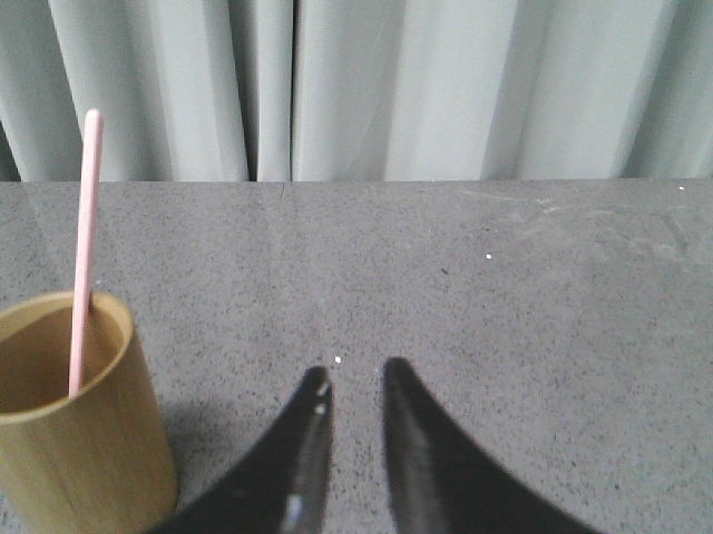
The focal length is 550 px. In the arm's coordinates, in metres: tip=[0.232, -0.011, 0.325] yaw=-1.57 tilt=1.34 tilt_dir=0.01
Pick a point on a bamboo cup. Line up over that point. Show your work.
Bamboo cup: pixel (87, 462)
Going straight down, the gripper lands: below the image
Offset right in the image: about -0.127 m
Offset up in the image: about 0.073 m
Image right, in the arm's axes = (cos(yaw), sin(yaw)) = (cos(-1.57), sin(-1.57)) = (0.001, -1.000)
Image up, in the arm's axes = (-sin(yaw), cos(yaw)) = (1.000, 0.001)
Move = offset right * image right + offset up * image up = -0.127 * (0.001, -1.000) + 0.073 * (1.000, 0.001) = (0.073, 0.127) m
New position = tip + move = (0.232, -0.011) + (0.073, 0.127) = (0.305, 0.116) m
Distance to move = sqrt(0.073^2 + 0.127^2) = 0.146 m
Lined up already (within 0.02 m)? 0.146 >= 0.02, so no
